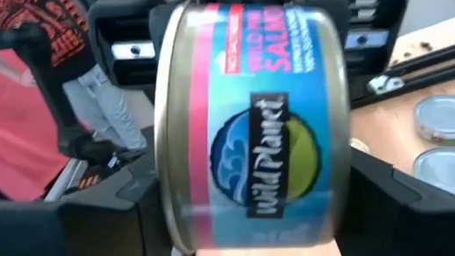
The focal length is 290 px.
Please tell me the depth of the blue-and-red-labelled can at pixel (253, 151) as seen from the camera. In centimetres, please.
6.8
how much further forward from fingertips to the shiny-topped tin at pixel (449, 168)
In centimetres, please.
22.3
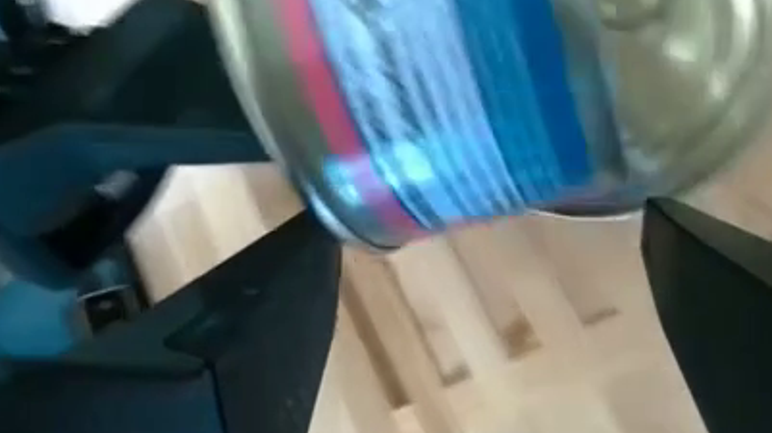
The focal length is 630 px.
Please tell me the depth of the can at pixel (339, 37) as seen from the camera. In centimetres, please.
8.5
